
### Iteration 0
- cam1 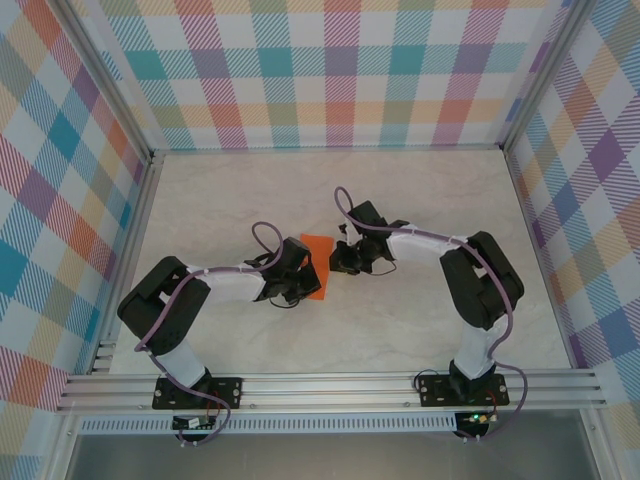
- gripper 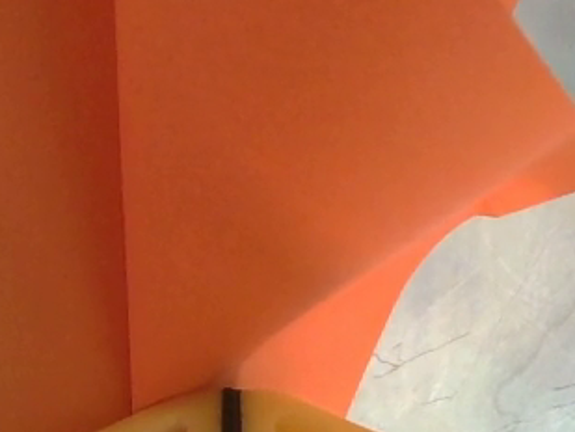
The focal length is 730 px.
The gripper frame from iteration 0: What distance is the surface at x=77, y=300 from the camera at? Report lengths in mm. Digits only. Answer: 76

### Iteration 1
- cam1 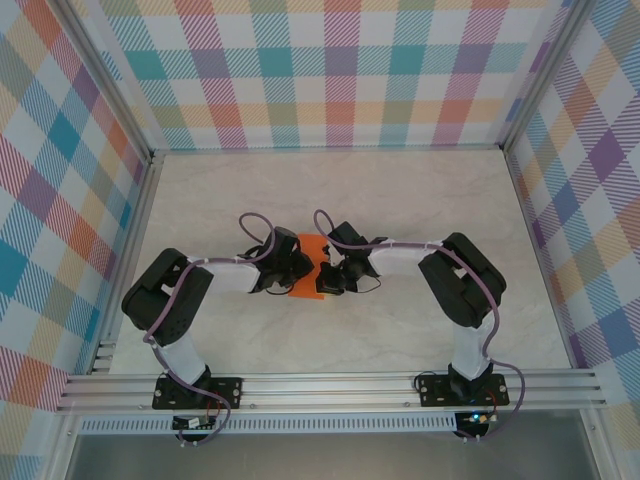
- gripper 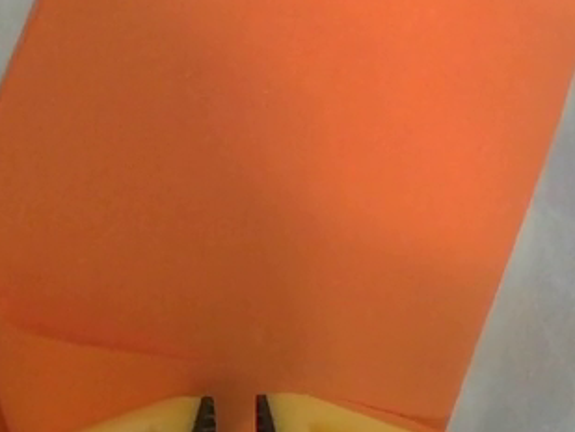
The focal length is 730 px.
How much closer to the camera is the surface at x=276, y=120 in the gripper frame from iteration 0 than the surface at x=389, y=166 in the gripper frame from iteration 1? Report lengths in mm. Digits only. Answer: 26
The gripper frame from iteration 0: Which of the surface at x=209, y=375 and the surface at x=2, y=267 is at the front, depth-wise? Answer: surface at x=2, y=267
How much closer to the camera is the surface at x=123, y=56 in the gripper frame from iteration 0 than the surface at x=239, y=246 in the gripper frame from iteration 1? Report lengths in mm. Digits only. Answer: 24
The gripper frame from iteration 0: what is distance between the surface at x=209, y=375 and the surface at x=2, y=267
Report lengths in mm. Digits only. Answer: 32
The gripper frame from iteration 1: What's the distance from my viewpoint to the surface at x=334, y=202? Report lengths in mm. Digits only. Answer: 103
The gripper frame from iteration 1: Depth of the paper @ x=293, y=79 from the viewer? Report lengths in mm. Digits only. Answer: 93
